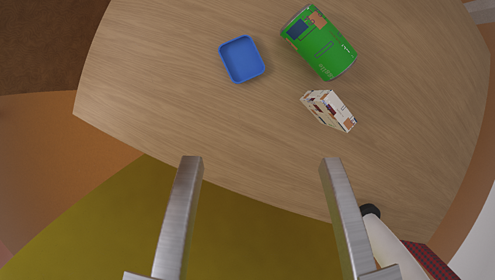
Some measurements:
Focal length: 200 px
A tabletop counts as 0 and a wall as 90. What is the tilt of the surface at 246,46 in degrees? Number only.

0

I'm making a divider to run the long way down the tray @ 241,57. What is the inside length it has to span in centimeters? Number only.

7

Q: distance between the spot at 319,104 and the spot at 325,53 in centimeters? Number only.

7

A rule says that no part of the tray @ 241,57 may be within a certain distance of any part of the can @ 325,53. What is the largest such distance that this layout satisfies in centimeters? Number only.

4

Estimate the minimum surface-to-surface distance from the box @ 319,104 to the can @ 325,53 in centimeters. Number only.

2

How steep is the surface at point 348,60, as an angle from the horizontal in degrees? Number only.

2

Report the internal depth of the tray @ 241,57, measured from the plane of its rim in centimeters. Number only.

1

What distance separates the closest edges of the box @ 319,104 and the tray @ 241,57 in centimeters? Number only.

8

